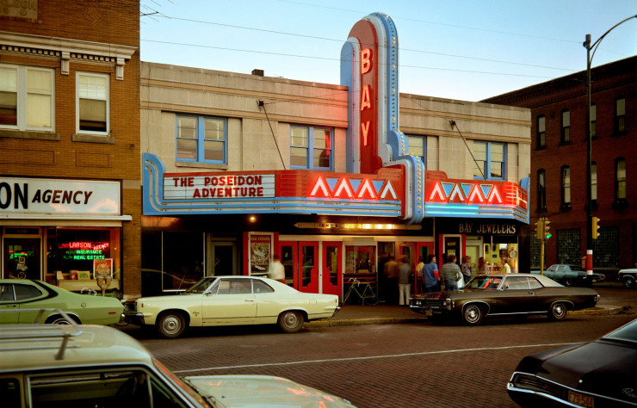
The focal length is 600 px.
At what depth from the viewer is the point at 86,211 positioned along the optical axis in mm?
17750

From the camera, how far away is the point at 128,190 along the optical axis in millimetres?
18297

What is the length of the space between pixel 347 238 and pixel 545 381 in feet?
51.4

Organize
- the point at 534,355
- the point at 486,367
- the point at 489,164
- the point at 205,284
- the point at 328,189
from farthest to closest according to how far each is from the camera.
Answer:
1. the point at 489,164
2. the point at 328,189
3. the point at 205,284
4. the point at 486,367
5. the point at 534,355

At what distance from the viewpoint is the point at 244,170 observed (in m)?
19.5

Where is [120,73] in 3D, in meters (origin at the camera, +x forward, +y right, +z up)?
(18.22, -5.98, 3.95)

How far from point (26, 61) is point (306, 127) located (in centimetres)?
904

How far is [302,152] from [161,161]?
5.05 metres

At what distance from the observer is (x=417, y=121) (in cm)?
2319

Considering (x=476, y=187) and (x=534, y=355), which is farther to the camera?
(x=476, y=187)

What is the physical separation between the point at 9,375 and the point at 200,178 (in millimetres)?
15192

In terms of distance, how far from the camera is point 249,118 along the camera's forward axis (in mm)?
20250

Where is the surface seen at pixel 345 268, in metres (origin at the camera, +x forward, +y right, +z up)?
(21.89, 0.99, -2.33)

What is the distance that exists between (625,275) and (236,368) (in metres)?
32.4

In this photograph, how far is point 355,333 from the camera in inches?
585

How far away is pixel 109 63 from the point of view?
18188mm

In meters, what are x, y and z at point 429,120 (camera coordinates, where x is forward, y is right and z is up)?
(23.42, 4.30, 3.26)

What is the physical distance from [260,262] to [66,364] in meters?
17.1

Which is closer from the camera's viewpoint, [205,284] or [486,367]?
[486,367]

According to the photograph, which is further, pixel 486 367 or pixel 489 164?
pixel 489 164

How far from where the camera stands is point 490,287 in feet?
55.8

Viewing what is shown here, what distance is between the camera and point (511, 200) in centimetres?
2105

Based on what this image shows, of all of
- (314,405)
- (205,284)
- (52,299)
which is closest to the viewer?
(314,405)
